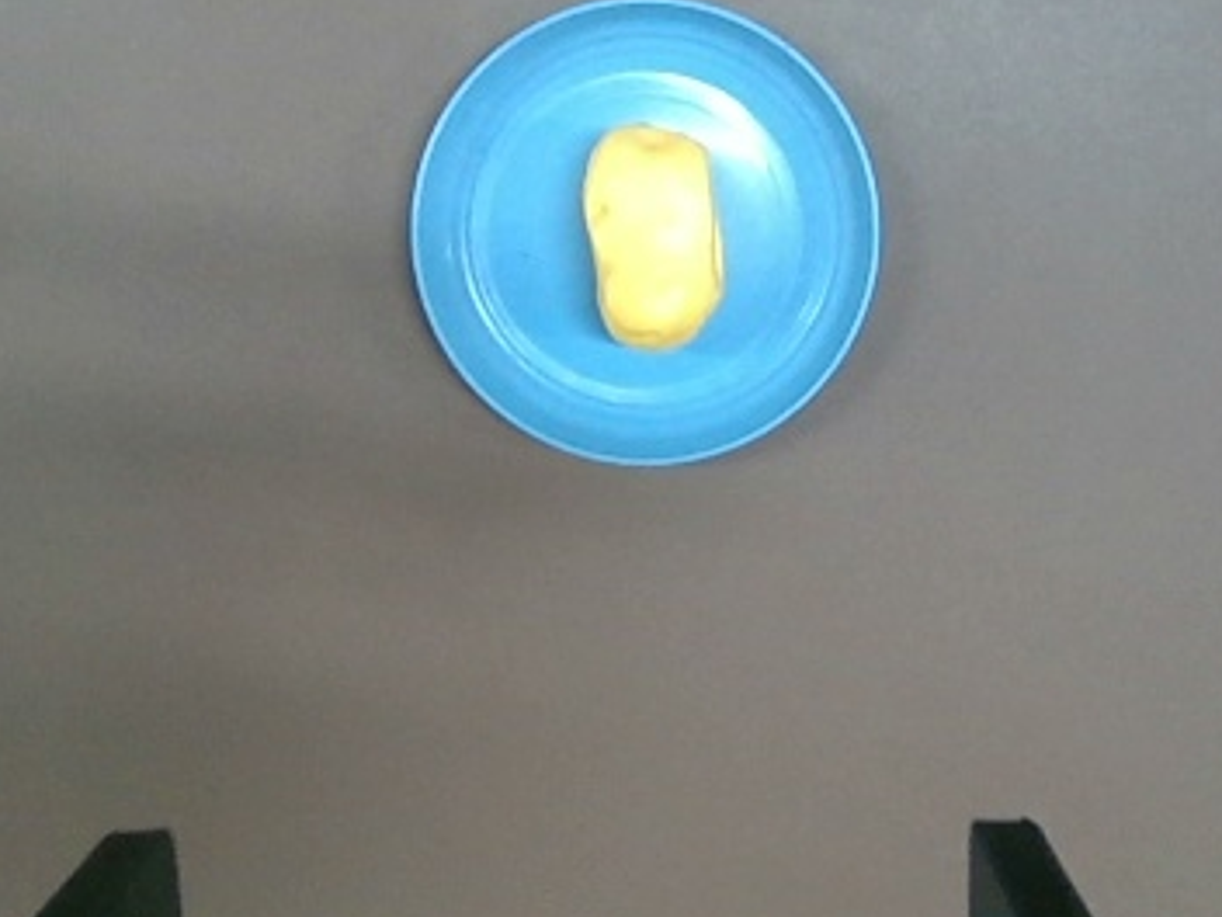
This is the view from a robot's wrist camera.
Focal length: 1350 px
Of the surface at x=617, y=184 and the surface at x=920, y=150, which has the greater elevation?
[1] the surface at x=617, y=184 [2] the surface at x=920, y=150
[1] the surface at x=617, y=184

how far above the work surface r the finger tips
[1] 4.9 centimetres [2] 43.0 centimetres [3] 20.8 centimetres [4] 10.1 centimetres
[2] 43.0 centimetres

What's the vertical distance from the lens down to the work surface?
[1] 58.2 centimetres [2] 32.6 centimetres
[1] 58.2 centimetres

